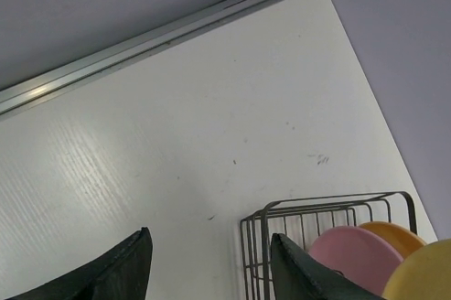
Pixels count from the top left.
1. how far is the dish rack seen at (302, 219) off the gripper centerline, left or right?
Right by 0.121 m.
2. how far is the pink plate seen at (352, 251) off the gripper centerline, left or right?
Right by 0.161 m.
3. What advance is still needed to bring the fingertips level with the pink plate seen at (352, 251)?
0.149 m.
